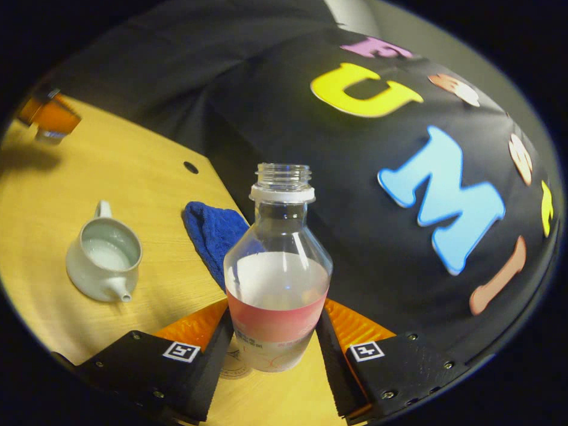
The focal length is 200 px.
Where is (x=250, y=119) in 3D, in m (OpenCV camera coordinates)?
(-0.121, -0.396, 0.631)

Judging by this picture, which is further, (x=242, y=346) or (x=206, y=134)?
(x=206, y=134)

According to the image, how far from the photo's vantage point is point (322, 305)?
9.7cm

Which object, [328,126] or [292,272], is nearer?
[292,272]

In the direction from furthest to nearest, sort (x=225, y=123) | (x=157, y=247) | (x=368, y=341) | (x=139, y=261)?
(x=225, y=123), (x=157, y=247), (x=139, y=261), (x=368, y=341)

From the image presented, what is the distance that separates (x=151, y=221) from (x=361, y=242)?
1.469 feet

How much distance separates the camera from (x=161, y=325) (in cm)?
14.0

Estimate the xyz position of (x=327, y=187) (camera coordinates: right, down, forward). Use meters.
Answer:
(0.113, -0.076, 0.494)

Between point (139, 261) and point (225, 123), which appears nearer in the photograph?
point (139, 261)

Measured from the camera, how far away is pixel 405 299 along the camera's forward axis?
36.2 cm

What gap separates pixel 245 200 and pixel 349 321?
1.758ft

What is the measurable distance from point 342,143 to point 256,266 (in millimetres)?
511

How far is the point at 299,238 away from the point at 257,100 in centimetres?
76.0

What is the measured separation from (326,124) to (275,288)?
57.1 cm

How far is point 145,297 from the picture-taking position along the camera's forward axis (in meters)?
0.15

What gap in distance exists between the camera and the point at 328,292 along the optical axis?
1.463 feet

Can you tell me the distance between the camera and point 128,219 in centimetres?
22.4

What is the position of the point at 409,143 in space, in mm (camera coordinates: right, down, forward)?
(352, -220, 419)

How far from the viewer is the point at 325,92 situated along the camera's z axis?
1.714 feet

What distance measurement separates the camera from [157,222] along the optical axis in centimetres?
27.4

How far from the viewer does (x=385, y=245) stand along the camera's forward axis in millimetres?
413

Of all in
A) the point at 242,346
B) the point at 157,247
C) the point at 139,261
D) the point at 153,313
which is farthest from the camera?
the point at 157,247

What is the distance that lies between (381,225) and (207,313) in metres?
0.43
